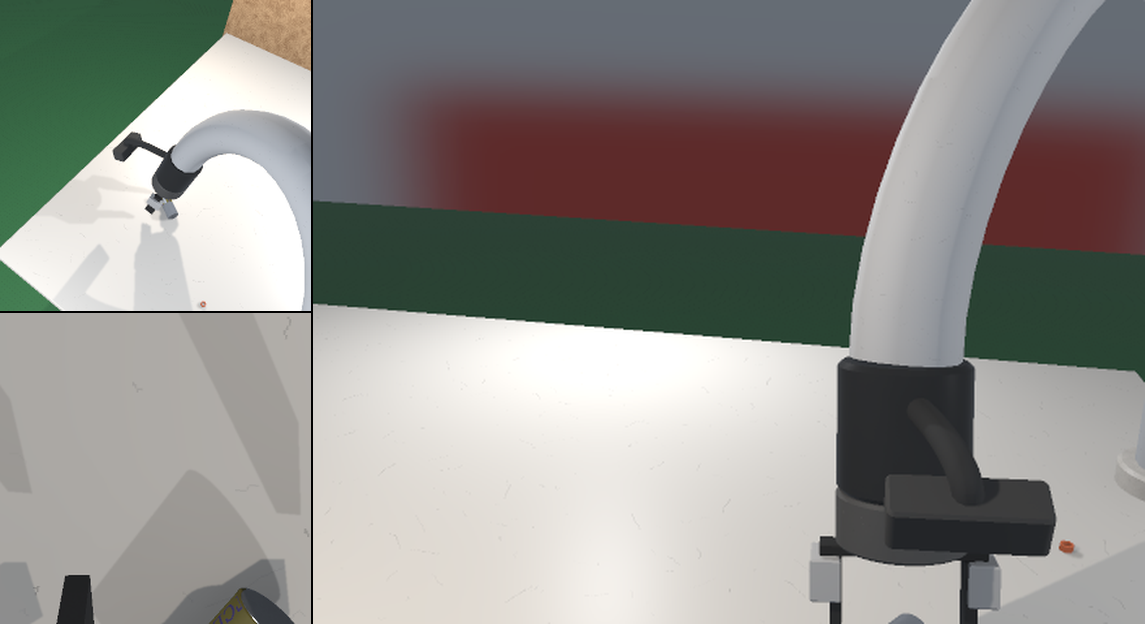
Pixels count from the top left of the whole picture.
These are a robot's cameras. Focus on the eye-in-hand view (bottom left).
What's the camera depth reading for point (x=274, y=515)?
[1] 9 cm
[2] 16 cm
[2] 16 cm
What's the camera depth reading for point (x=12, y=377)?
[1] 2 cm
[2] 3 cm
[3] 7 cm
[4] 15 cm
[4] 15 cm
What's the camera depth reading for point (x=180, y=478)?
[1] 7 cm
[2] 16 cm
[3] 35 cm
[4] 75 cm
[2] 16 cm
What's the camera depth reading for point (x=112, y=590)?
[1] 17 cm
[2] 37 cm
[1] 17 cm
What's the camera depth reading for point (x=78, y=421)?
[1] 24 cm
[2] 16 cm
[2] 16 cm
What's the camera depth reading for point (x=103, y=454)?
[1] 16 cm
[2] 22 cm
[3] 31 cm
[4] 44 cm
[1] 16 cm
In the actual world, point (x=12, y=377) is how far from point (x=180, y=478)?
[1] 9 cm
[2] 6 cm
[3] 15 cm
[2] 6 cm
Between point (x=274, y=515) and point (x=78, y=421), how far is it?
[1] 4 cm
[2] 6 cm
[2] 6 cm
